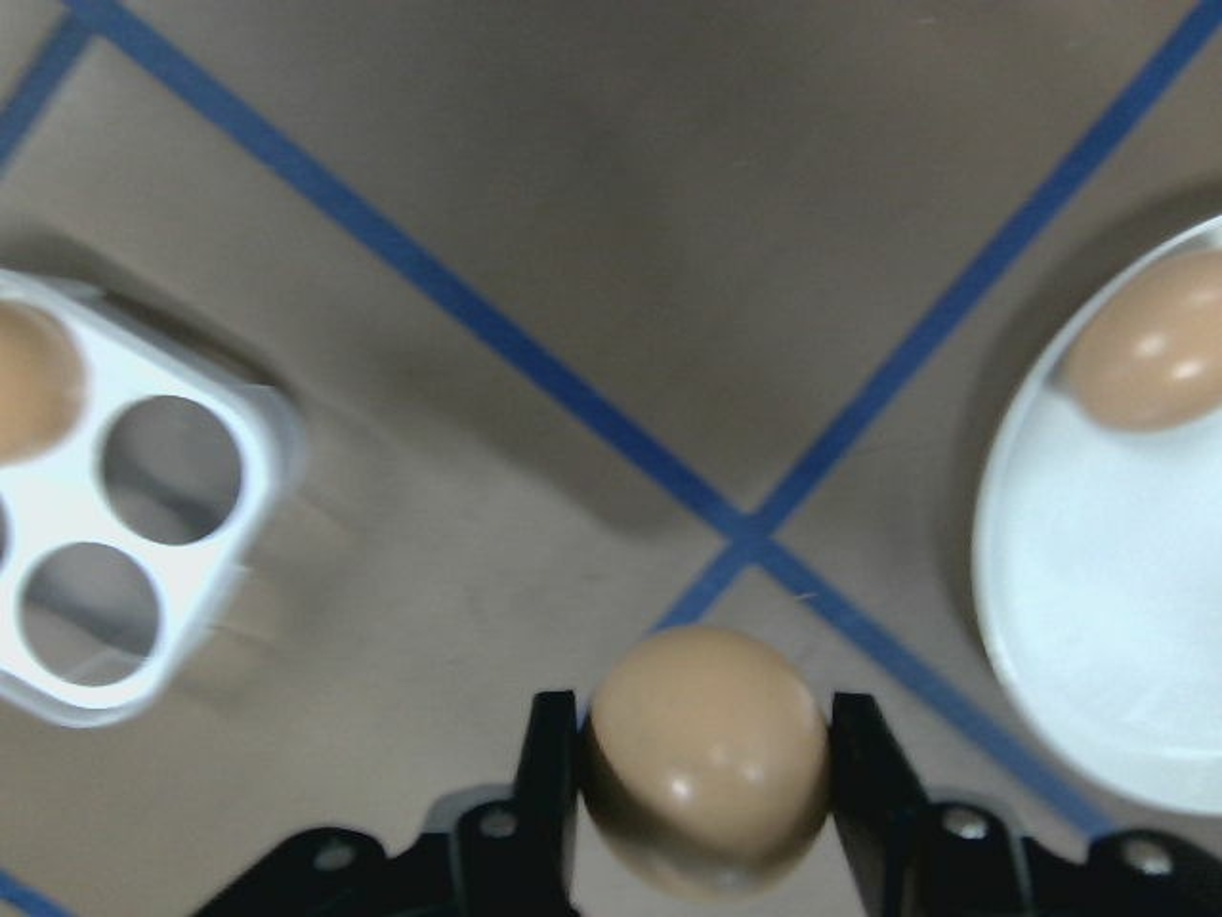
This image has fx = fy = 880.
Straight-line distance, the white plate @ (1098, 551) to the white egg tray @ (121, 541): 283 millimetres.
